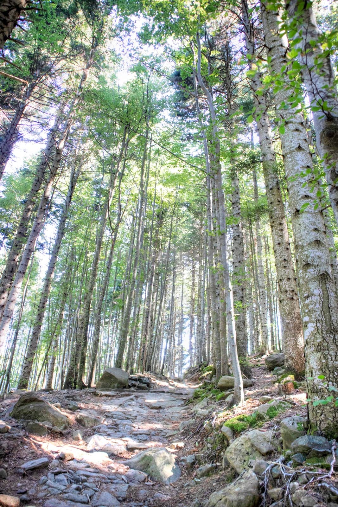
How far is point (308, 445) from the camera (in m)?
2.18
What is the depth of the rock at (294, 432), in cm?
252.3
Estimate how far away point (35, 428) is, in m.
4.18
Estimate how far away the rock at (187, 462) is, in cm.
371.7
